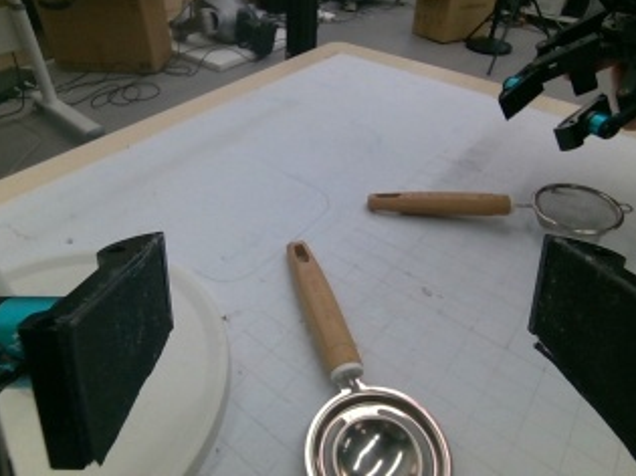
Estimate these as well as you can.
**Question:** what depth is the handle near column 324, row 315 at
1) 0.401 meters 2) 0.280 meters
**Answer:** 2)

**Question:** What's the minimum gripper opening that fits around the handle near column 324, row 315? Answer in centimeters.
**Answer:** 2.2 centimeters

